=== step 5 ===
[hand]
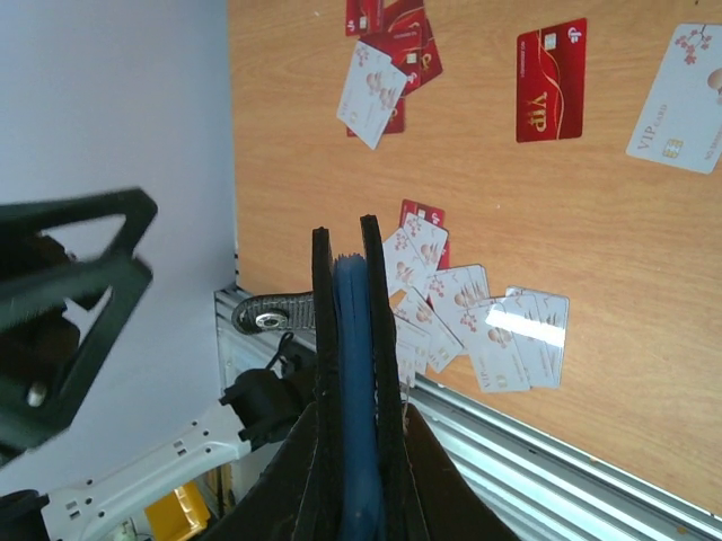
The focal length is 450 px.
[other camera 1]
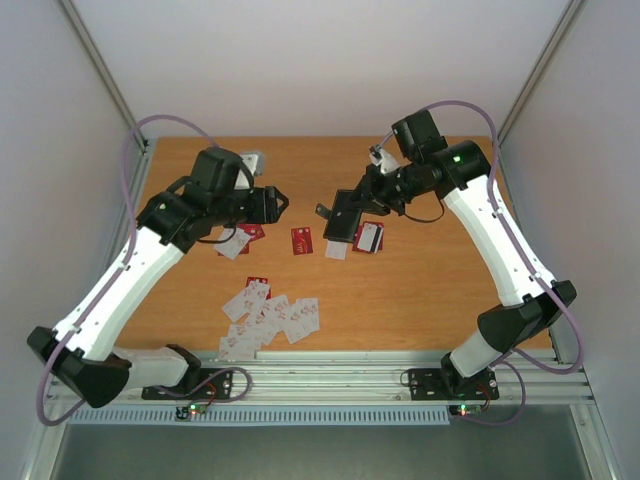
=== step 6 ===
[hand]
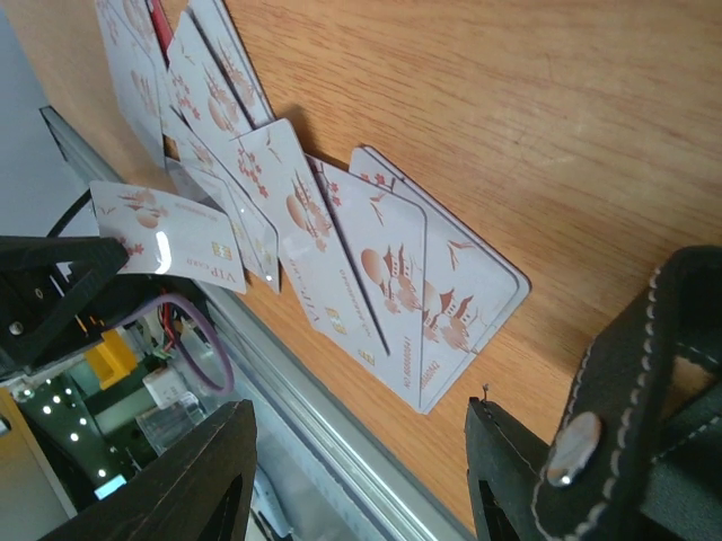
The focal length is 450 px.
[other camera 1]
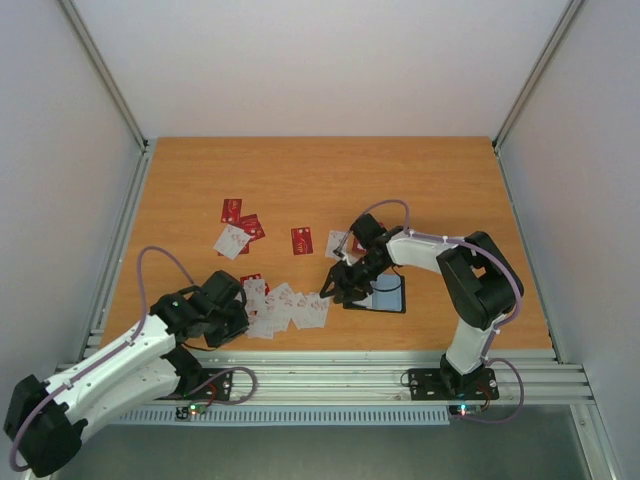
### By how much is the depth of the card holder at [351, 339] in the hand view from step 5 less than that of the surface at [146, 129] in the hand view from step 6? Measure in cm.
16.7 centimeters.

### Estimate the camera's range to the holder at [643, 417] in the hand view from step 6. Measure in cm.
4.9 centimeters.

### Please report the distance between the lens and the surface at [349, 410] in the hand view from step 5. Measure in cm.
7.5 centimeters.

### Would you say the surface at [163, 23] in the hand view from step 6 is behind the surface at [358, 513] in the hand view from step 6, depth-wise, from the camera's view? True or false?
False.

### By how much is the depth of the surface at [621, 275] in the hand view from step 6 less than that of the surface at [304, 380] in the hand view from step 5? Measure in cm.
49.9 centimeters.

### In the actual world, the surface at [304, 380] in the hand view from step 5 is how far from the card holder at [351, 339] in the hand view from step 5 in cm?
51.9 centimeters.

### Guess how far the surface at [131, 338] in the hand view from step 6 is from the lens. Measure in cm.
88.1 centimeters.

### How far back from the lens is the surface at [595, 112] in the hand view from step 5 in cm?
32.8 centimeters.

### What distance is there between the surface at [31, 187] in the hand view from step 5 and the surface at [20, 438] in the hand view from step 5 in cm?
52.7 centimeters.

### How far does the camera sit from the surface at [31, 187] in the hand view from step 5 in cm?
57.2 centimeters.

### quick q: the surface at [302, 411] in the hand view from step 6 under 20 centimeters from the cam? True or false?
False.

